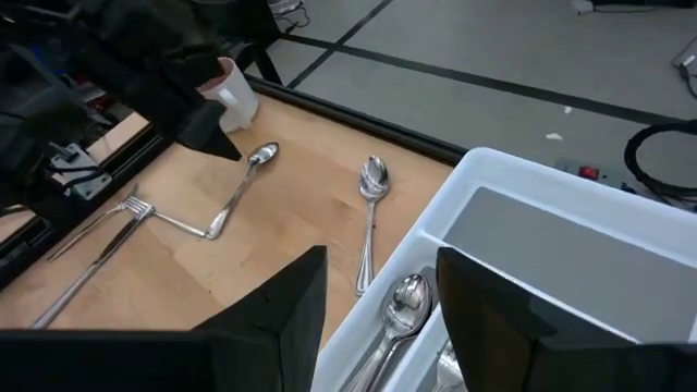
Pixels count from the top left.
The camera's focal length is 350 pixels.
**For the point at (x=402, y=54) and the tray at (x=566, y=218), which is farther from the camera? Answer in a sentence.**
Of the point at (x=402, y=54) and the tray at (x=566, y=218), the one farther from the camera is the point at (x=402, y=54).

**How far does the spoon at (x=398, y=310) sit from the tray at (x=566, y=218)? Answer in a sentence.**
Measured point to point, the tray at (x=566, y=218) and the spoon at (x=398, y=310) are 201 millimeters apart.

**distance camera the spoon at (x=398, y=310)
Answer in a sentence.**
From the viewpoint of this photo, the spoon at (x=398, y=310) is 328 millimeters away.

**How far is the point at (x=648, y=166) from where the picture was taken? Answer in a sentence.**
The camera is separated from the point at (x=648, y=166) by 1234 millimeters.

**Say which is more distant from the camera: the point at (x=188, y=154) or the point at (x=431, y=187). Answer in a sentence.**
Between the point at (x=188, y=154) and the point at (x=431, y=187), the more distant from the lens is the point at (x=188, y=154).

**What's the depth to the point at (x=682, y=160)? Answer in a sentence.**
In camera coordinates, the point at (x=682, y=160) has a depth of 1211 millimeters.

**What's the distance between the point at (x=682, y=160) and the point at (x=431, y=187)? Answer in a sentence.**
The vector from the point at (x=682, y=160) to the point at (x=431, y=187) has a length of 1310 millimeters.

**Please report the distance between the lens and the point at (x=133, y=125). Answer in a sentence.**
The distance from the camera to the point at (x=133, y=125) comes out to 698 millimeters.

